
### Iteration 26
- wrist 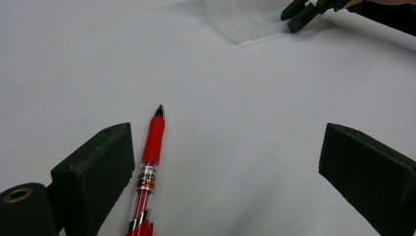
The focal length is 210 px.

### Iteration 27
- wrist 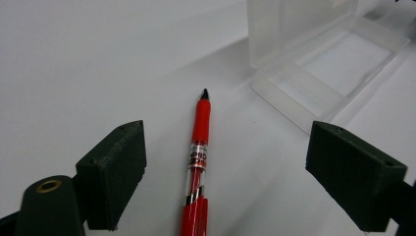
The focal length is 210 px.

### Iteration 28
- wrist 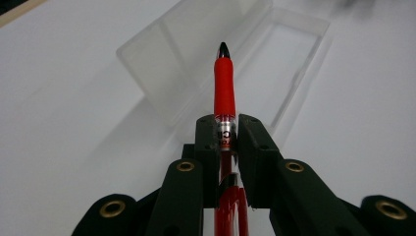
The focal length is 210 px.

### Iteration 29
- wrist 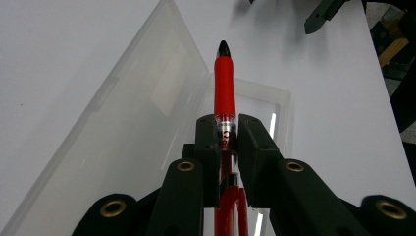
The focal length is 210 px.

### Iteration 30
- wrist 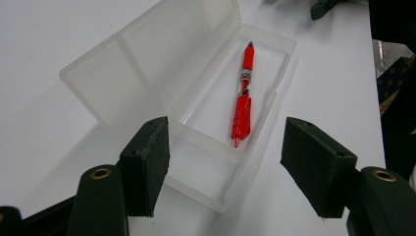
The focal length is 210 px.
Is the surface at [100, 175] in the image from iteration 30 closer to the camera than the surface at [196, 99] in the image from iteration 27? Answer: yes
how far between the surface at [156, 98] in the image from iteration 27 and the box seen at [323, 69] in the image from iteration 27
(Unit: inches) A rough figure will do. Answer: 7 in
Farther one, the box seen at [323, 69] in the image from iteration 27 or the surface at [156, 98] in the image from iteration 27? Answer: the box seen at [323, 69] in the image from iteration 27
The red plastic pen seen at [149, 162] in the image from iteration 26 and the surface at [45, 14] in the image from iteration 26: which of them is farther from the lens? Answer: the surface at [45, 14] in the image from iteration 26
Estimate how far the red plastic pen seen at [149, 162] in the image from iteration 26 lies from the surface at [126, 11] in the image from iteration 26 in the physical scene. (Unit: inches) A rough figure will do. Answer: 9 in
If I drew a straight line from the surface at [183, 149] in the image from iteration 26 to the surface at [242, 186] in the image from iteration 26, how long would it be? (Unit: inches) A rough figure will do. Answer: 2 in
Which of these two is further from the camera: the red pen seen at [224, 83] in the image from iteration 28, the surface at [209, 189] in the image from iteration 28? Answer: the red pen seen at [224, 83] in the image from iteration 28
